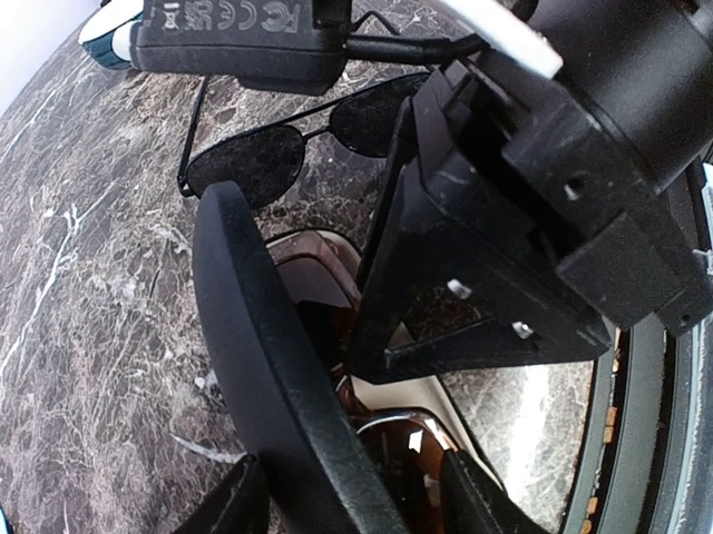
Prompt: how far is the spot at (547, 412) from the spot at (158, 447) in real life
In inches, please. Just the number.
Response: 7.1

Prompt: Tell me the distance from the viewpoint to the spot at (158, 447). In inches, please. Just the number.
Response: 6.3

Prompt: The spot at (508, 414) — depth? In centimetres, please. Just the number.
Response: 14.2

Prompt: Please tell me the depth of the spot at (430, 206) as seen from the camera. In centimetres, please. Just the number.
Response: 6.3

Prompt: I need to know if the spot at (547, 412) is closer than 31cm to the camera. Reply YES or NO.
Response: YES.

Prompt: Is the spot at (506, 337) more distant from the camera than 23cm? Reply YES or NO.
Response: NO.

